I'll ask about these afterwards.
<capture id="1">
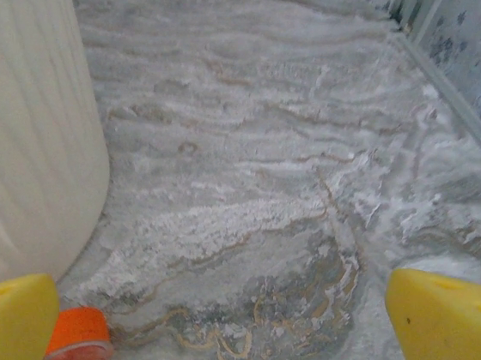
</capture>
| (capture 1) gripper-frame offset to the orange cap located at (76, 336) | left by 62 mm, down by 58 mm and forward by 28 mm |
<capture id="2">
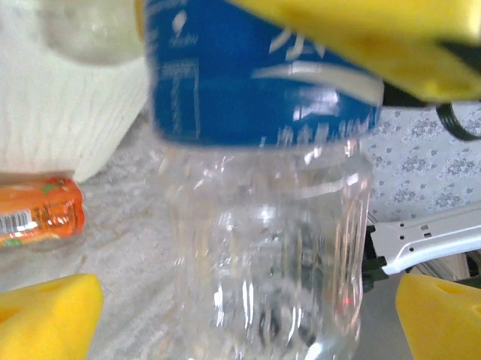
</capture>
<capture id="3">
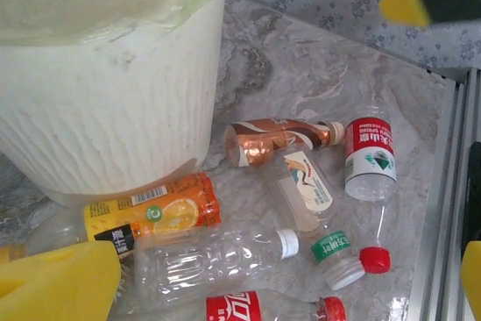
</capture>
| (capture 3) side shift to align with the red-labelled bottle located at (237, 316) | left by 42 mm |
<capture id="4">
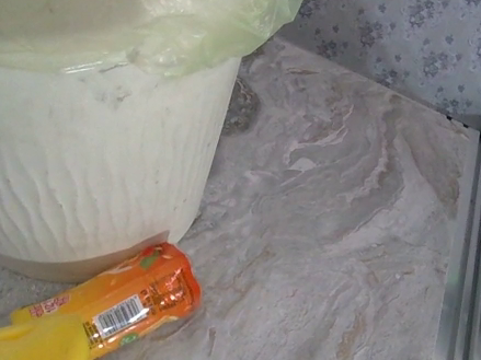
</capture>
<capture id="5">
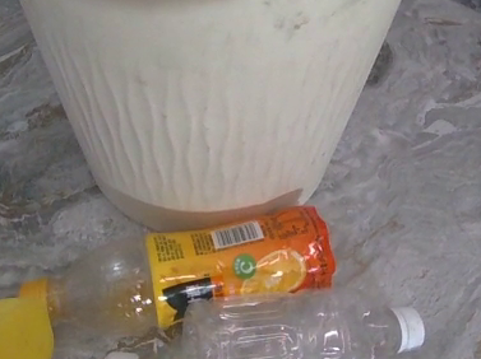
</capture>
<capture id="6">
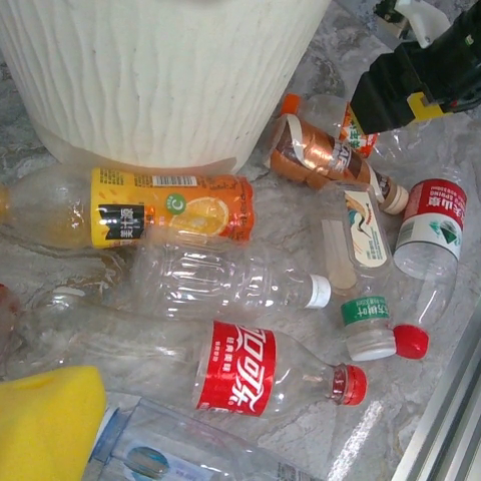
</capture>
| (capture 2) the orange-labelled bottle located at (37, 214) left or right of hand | left |
